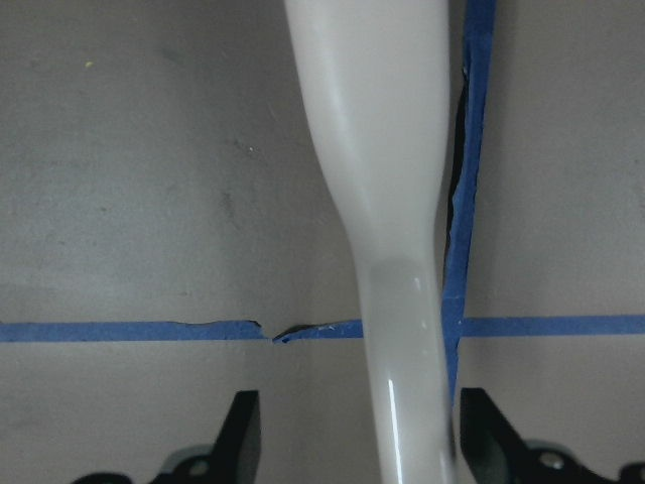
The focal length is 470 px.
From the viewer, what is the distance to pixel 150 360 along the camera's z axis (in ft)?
0.704

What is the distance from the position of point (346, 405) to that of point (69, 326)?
132mm

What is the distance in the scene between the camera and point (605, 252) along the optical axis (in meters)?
0.191

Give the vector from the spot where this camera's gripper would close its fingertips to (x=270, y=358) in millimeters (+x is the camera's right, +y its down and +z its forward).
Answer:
(-37, -5, 54)

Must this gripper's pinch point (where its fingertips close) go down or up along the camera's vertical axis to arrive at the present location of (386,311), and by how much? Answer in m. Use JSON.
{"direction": "up", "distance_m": 0.039}

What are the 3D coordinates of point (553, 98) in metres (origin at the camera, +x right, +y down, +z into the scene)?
(0.081, -0.051, 0.168)

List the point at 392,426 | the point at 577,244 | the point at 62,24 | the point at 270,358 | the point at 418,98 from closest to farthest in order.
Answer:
the point at 418,98 < the point at 392,426 < the point at 62,24 < the point at 577,244 < the point at 270,358

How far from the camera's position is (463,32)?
15.9 cm

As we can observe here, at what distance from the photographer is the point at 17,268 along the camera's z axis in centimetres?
19.7

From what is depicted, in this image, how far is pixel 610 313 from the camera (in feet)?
0.666

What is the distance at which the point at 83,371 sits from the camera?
8.55 inches

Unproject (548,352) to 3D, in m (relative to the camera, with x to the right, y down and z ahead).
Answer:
(0.100, 0.052, 0.211)

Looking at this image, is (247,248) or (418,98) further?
(247,248)

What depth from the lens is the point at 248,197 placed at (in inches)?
7.22

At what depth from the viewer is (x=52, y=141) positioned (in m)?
0.175

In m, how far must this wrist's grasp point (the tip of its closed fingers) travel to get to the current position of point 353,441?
0.084

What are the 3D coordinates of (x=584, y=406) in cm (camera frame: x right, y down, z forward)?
(12.3, 8.1, 22.3)

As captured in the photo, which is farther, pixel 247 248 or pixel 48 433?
pixel 48 433

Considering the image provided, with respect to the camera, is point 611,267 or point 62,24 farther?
point 611,267

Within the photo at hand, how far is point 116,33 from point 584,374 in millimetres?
241

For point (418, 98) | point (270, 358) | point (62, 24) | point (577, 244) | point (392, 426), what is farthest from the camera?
point (270, 358)

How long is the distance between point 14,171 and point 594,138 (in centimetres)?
22.1

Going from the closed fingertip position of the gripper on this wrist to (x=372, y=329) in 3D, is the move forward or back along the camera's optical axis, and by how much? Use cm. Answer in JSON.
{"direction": "back", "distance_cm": 2.4}

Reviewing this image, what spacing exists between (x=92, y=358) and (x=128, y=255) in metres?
0.058

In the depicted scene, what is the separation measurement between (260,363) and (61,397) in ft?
0.326

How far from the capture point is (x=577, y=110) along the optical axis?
0.169 m
